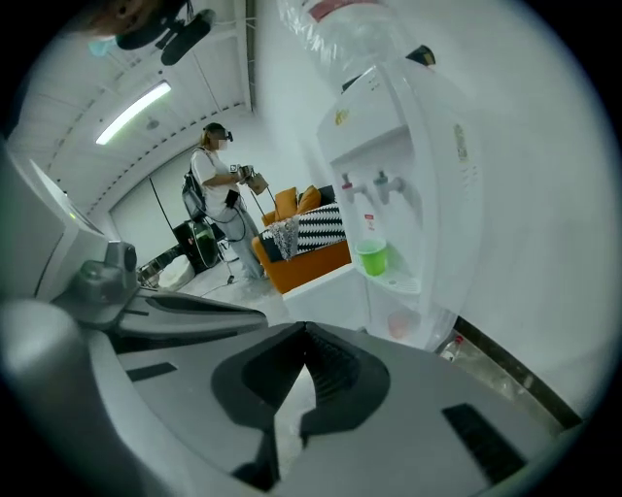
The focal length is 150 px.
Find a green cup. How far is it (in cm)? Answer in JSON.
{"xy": [372, 250], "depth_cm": 33.1}
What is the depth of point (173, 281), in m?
2.20
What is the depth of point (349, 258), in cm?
93.1
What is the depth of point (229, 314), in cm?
9.2
